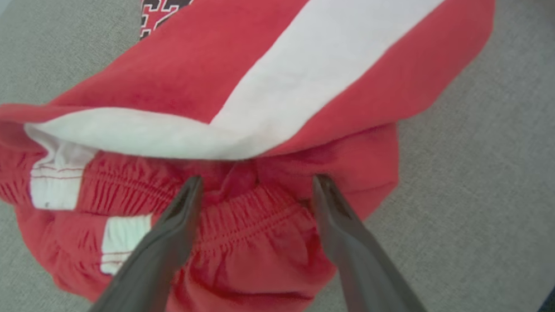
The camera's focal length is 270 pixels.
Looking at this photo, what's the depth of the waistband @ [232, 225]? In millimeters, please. Roughly 106 millimeters.
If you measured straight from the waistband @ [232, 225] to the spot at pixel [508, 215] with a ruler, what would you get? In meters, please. 0.139 meters
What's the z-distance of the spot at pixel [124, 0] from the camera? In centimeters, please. That's 18.7 centimeters.
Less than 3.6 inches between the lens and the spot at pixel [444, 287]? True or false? false
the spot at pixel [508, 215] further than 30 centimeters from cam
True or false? false
